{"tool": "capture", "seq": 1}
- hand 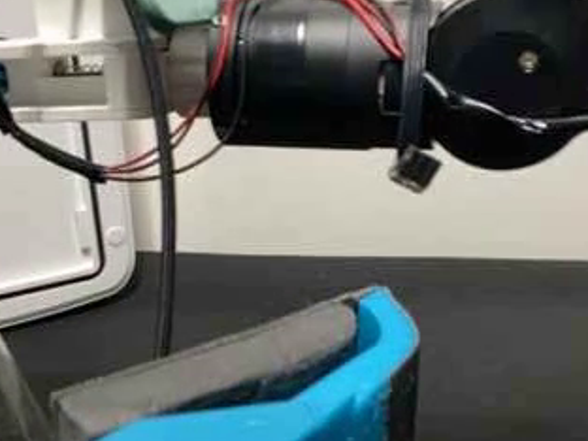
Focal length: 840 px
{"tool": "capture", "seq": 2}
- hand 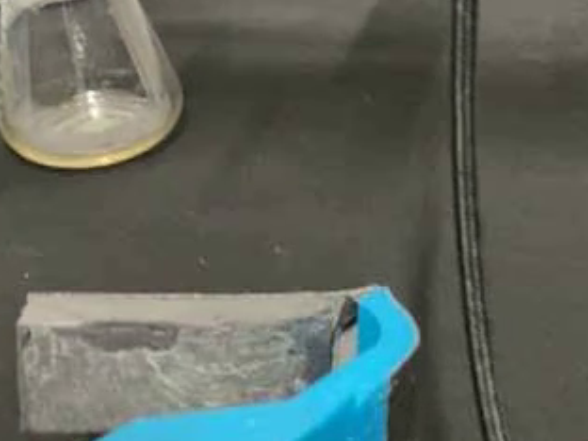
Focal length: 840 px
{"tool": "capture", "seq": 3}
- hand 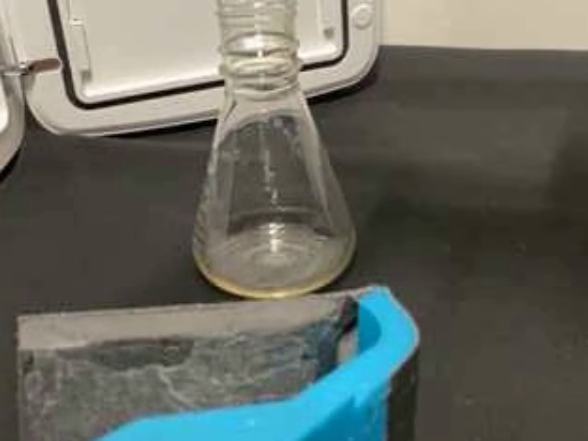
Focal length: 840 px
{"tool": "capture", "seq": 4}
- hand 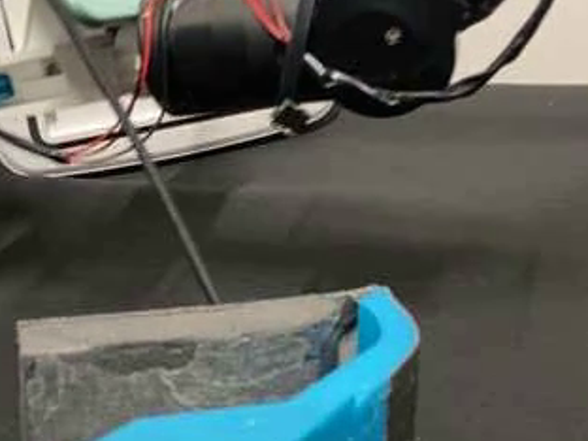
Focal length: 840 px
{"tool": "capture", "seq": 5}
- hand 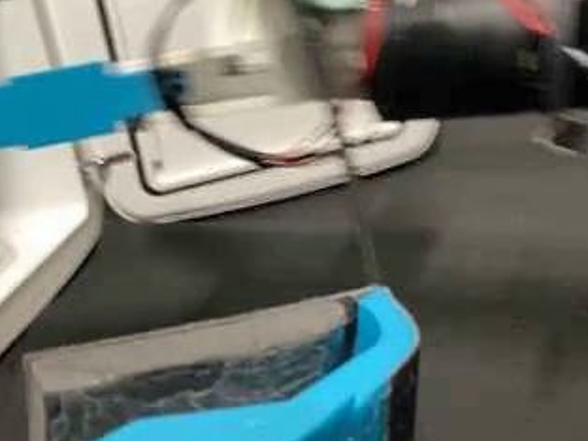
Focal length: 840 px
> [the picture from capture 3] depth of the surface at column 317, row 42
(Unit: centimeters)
64.6
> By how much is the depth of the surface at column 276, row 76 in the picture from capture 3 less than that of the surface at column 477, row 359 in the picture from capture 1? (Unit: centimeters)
20.5
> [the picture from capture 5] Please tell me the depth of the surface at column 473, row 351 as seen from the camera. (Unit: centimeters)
41.4
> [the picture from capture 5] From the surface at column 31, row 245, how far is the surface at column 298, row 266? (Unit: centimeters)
18.8
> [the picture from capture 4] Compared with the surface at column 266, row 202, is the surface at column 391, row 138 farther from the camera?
yes
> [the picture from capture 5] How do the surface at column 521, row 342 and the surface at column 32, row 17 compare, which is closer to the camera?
surface at column 521, row 342
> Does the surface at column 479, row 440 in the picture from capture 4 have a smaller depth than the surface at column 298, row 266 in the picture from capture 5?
yes
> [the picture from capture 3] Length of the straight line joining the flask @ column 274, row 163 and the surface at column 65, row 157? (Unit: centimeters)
25.2
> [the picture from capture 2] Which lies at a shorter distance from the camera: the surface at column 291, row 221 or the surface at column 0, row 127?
surface at column 291, row 221
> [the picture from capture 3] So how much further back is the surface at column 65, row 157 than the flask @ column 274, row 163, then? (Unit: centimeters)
20.1
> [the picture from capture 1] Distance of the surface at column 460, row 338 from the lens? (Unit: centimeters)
61.2
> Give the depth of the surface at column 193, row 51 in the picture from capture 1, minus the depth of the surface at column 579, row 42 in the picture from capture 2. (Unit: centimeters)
-12.8
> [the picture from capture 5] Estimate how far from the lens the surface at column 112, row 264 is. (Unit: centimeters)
58.8
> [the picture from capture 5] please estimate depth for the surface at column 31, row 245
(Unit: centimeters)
57.4
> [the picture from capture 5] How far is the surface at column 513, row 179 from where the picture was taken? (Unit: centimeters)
61.4
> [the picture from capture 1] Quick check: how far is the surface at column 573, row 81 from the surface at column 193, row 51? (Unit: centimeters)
12.8
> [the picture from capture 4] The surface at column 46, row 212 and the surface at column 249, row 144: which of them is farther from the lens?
surface at column 249, row 144
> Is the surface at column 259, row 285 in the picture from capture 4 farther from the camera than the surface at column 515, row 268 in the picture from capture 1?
no
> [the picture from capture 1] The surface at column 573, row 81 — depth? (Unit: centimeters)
27.0
